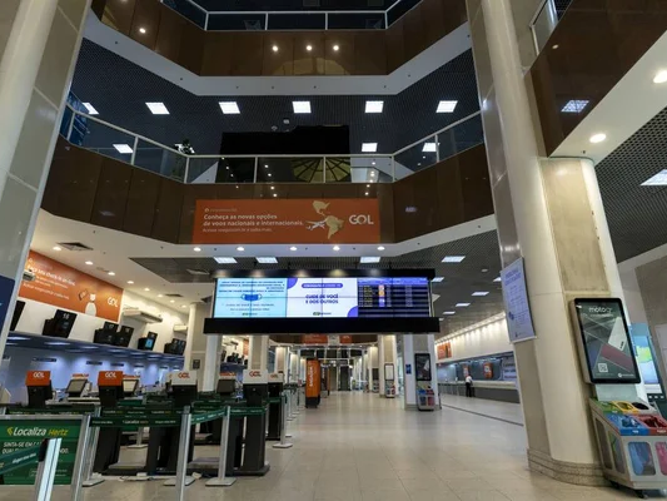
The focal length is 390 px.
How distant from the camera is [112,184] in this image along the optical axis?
26.5 ft

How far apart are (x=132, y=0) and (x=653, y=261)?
1438 cm

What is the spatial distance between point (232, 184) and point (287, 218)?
5.15ft

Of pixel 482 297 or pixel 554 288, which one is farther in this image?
pixel 482 297

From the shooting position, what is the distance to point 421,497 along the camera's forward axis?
3993 mm

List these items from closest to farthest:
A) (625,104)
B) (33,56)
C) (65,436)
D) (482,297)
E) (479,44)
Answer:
(65,436) < (625,104) < (33,56) < (479,44) < (482,297)

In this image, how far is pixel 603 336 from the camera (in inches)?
179

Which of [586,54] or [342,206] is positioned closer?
[586,54]

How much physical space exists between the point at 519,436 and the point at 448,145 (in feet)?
20.3

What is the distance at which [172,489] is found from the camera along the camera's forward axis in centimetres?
460

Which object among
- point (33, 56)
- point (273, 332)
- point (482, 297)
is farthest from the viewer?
point (482, 297)

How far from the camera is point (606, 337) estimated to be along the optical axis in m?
4.55

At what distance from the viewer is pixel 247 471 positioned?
16.7 feet

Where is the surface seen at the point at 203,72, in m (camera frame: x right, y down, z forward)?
(-3.27, -4.49, 9.87)

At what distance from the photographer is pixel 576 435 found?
14.4ft

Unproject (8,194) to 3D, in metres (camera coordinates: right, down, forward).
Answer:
(-4.13, -0.71, 5.03)

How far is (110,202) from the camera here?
7970mm

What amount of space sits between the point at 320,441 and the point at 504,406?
12020 millimetres

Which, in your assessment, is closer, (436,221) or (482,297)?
(436,221)

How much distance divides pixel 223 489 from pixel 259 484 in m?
0.42

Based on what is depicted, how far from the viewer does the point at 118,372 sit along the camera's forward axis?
7586 mm

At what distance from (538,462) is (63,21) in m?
9.52

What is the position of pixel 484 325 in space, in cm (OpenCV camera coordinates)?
(897, 440, 2290)
